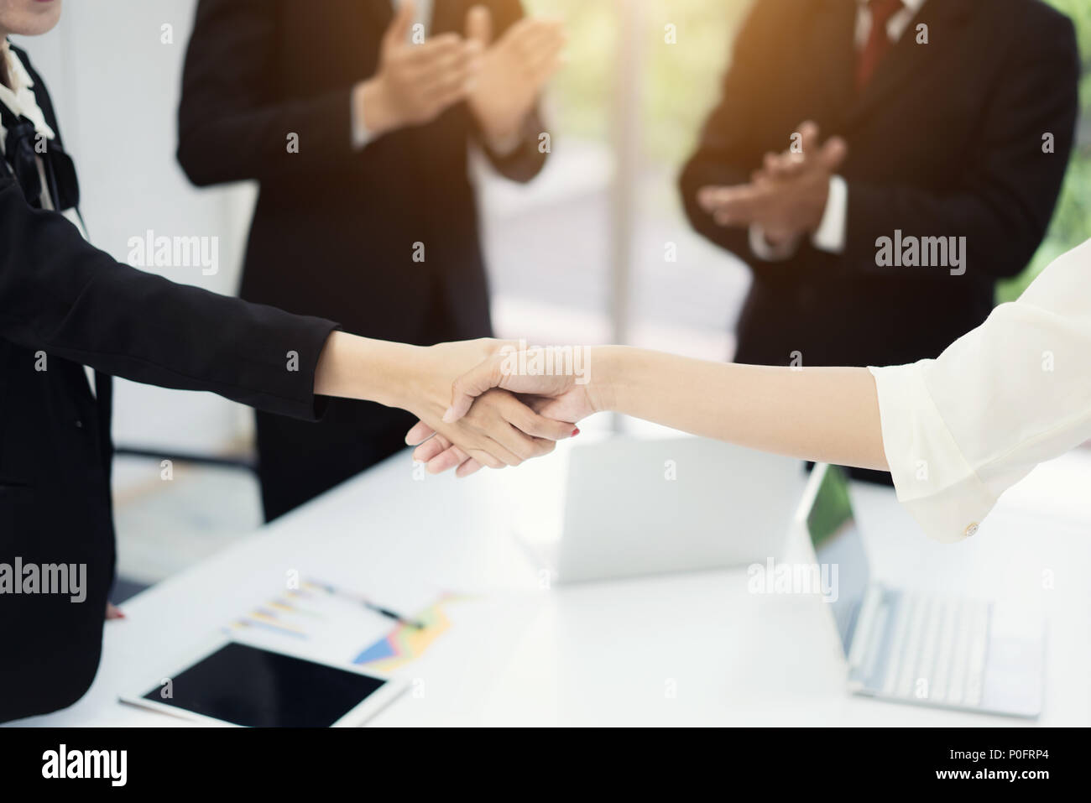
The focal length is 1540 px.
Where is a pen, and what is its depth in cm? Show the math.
Position in the image: (372, 606)
Edge pixels: (309, 581), (424, 628)
Size in pixels = sqrt((424 - 309)^2 + (628 - 581)^2) = 124 px
Real size: about 11.8 cm
Depth = focal length * real size / size in pixels = 1540 * 11.8 / 124 = 146.5 cm
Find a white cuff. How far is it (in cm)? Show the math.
Position in the image: (926, 458)
Edge pixels: (887, 369), (961, 539)
Size in pixels = sqrt((961 - 887)^2 + (539 - 369)^2) = 185 px
Real size: about 15.4 cm
Depth = focal length * real size / size in pixels = 1540 * 15.4 / 185 = 128.2 cm
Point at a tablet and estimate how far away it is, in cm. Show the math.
Position in the image: (265, 690)
Edge pixels: (121, 696), (403, 690)
Size in pixels = sqrt((403 - 121)^2 + (696 - 690)^2) = 282 px
Real size: about 24.2 cm
Depth = focal length * real size / size in pixels = 1540 * 24.2 / 282 = 132.2 cm
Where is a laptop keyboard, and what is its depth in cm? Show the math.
Position in the image: (934, 649)
Edge pixels: (916, 700), (952, 598)
Size in pixels = sqrt((952 - 916)^2 + (700 - 598)^2) = 108 px
Real size: about 9.8 cm
Depth = focal length * real size / size in pixels = 1540 * 9.8 / 108 = 139.7 cm
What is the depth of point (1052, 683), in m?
1.364
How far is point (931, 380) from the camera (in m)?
1.302
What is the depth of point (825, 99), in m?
2.120
